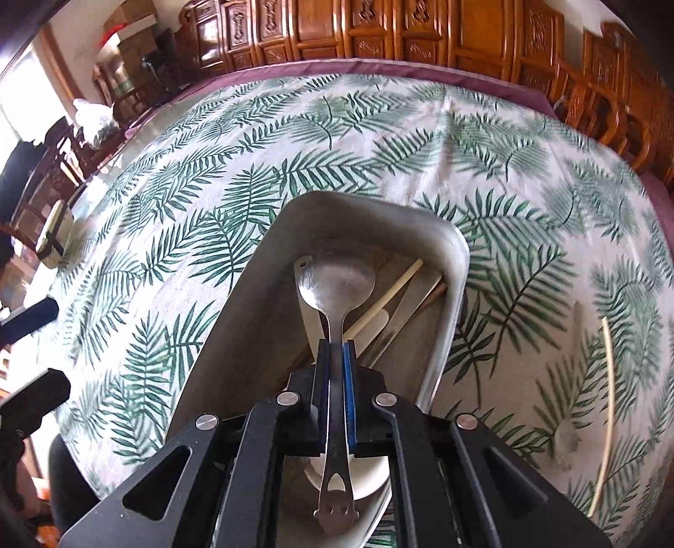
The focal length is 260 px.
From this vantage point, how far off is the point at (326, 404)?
8.0 cm

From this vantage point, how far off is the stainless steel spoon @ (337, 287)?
13.8 cm

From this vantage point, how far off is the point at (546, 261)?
17.9 cm

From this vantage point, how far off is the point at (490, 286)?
17.8 cm

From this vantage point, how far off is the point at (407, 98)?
32.9 cm

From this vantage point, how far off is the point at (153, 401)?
17.0 cm

